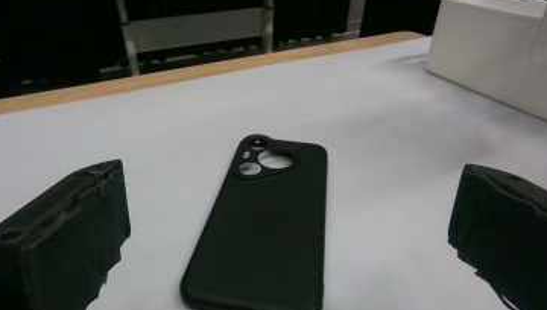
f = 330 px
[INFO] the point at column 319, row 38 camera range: 264.5 cm
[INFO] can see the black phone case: YES
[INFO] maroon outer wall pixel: can't see any maroon outer wall
